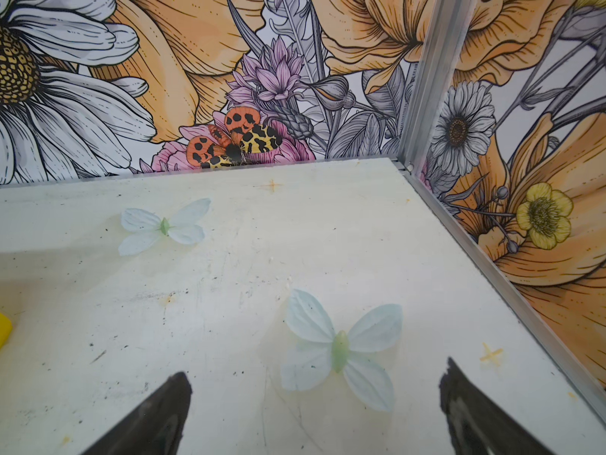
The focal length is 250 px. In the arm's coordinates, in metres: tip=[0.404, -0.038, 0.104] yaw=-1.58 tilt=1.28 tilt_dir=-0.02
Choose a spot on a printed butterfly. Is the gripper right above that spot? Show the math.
Printed butterfly: at (339, 351)
Going straight down, the gripper lands at: (311, 443)
Gap right in the image ≈ 0.021 m
Gap up in the image ≈ 0.055 m
Image right, in the arm's axes = (cos(yaw), sin(yaw)) = (cos(-1.58), sin(-1.58)) = (-0.009, -1.000)
Image up, in the arm's axes = (-sin(yaw), cos(yaw)) = (1.000, -0.009)
Move = gap right · image right + gap up · image up = 0.021 · (-0.009, -1.000) + 0.055 · (1.000, -0.009) = (0.055, -0.021) m
New position = tip + move = (0.404, -0.038) + (0.055, -0.021) = (0.459, -0.059) m
Length of the move = √(0.055² + (-0.021)²) = 0.059 m
Lined up (within 0.02 m)? 0.059 ≥ 0.02, so no
